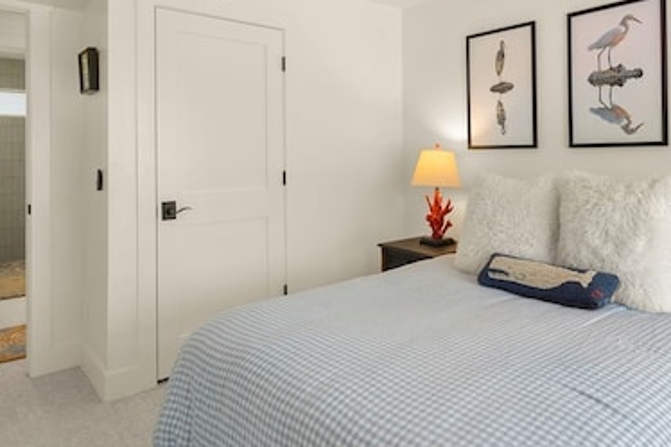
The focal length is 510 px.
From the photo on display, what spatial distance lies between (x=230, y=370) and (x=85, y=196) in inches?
84.2

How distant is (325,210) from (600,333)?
230 cm

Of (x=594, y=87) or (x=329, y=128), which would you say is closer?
(x=594, y=87)

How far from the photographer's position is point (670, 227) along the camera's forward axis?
180 cm

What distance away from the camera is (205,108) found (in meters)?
3.12

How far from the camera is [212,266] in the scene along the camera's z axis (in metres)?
3.27

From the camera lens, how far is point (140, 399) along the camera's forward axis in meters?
3.00

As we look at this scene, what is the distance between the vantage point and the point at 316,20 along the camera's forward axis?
3471 millimetres

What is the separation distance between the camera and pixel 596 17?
2.54 m

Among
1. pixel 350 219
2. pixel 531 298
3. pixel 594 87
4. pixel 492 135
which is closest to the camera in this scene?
pixel 531 298

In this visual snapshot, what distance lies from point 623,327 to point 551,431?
2.54 feet

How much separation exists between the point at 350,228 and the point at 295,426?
2.50 meters

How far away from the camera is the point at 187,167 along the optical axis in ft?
10.2

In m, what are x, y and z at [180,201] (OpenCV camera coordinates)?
(-0.86, -0.14, 3.10)

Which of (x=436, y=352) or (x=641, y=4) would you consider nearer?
(x=436, y=352)

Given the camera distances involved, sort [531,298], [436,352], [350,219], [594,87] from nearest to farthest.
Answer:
[436,352], [531,298], [594,87], [350,219]

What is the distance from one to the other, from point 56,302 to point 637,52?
11.9 feet

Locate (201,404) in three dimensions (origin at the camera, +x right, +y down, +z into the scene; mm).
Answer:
(-408, 572, 1807)

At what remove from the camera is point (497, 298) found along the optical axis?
207 cm

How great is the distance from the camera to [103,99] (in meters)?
2.92

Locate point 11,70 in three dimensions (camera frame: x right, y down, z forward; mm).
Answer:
(-3472, -1714, 6087)

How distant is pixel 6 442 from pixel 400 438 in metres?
2.21

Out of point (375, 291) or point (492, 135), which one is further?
point (492, 135)
